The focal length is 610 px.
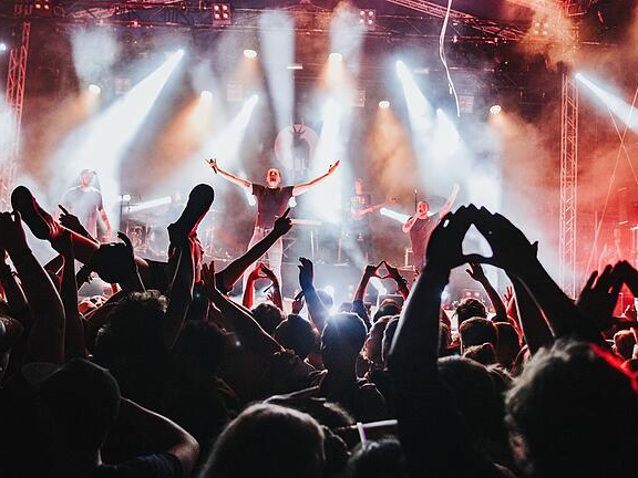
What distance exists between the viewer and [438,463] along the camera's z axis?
1.32 metres

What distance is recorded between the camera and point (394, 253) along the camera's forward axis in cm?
1744

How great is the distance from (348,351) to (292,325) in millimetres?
697

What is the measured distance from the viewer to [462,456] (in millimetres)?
1342

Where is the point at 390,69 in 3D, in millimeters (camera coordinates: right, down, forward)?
(1892, -4499, 16143)

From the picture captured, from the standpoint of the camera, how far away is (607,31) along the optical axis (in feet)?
43.9

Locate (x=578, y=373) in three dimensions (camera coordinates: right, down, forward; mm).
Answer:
(520, 269, 1218)

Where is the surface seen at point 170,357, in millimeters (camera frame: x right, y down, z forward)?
(-509, 407, 2092)

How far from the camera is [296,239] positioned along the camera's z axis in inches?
566

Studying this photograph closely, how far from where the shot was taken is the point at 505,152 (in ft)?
54.3

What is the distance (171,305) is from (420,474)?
4.12 ft

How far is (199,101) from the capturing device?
16.7 metres

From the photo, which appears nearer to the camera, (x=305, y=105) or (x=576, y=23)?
(x=576, y=23)

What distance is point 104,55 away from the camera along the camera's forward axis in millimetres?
15423

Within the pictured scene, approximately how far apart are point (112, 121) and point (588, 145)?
1231cm

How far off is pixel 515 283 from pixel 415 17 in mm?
13235

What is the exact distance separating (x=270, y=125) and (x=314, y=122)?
1.23 meters

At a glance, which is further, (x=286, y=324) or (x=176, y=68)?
(x=176, y=68)

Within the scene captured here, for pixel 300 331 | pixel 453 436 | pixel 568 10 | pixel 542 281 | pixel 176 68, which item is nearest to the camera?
pixel 453 436

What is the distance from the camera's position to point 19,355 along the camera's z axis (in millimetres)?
2454

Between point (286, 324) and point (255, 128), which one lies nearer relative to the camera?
point (286, 324)

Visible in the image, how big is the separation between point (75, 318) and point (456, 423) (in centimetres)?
153

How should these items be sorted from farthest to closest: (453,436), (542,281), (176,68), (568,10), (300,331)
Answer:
1. (176,68)
2. (568,10)
3. (300,331)
4. (542,281)
5. (453,436)
